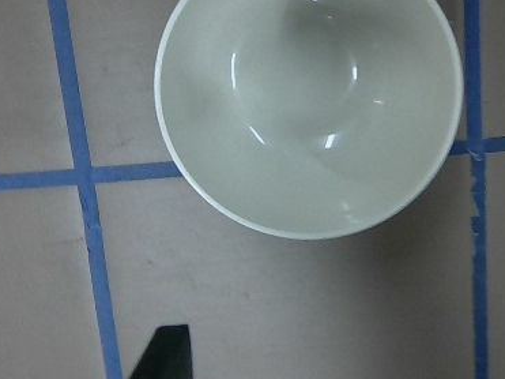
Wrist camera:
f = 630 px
Compared with the fingertips, the bowl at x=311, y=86 sits off to the side by 2.4 centimetres to the left.
Ignoring sideways offset, the bowl is ahead of the fingertips along the approach axis by 15.0 centimetres.
